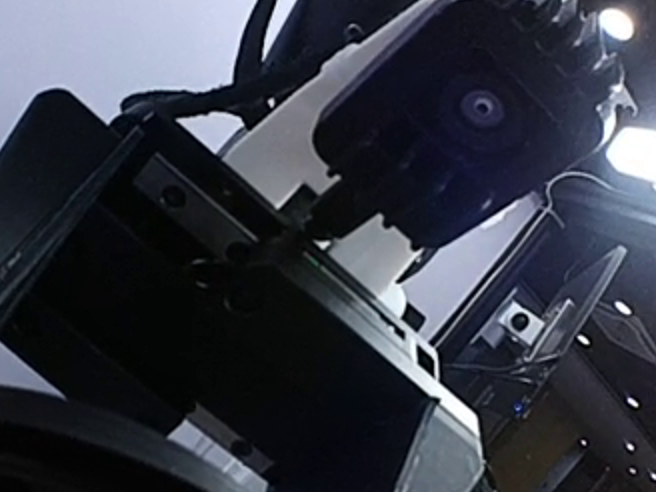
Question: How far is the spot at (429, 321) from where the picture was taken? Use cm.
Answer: 85.0 centimeters

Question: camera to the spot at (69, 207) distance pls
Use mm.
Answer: 118 millimeters

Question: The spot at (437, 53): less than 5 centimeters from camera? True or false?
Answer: false

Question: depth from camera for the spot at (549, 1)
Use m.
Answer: 0.106 meters

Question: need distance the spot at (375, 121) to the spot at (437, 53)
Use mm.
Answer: 19 millimeters

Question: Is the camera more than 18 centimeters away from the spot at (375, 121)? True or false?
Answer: false

